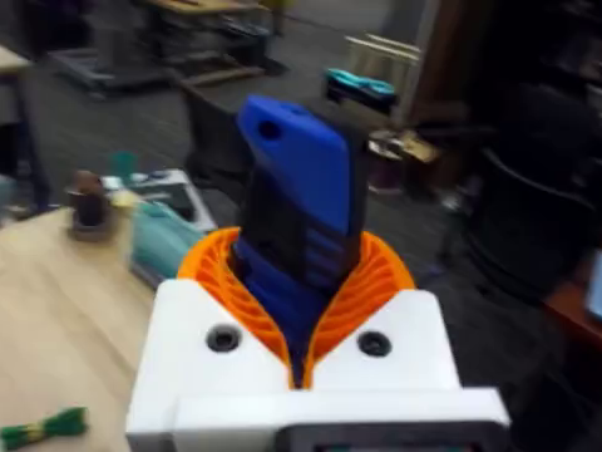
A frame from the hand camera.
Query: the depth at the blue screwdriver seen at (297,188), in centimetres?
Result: 17.1 centimetres, roughly.
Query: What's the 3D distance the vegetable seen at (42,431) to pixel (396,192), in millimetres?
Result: Around 3013 millimetres, point to point.
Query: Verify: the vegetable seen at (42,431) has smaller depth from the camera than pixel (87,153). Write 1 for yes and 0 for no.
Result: 1
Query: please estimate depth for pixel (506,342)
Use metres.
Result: Around 2.233 metres.
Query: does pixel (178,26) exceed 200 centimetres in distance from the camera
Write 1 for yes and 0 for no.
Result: 1
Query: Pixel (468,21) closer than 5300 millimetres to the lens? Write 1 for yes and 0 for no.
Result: 1
